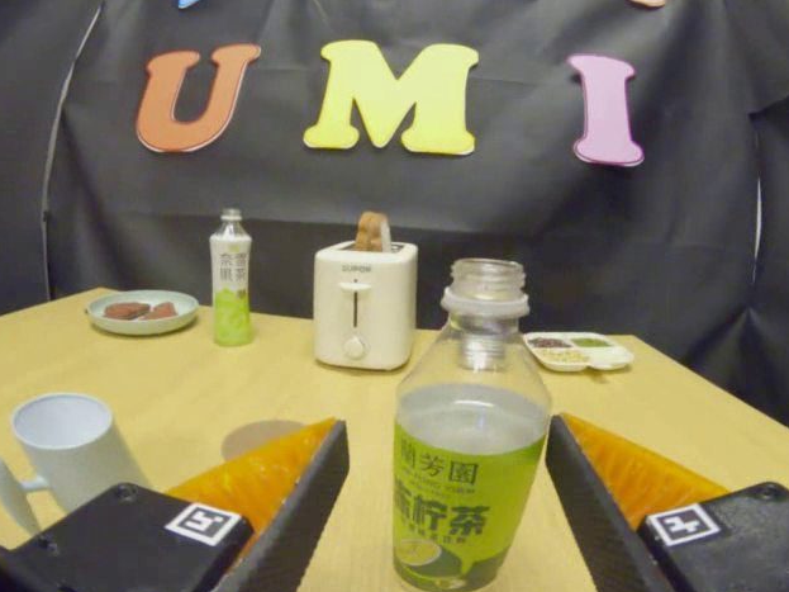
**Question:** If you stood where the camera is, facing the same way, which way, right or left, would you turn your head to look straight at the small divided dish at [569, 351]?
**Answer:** right

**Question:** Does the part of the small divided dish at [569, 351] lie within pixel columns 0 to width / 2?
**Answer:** no

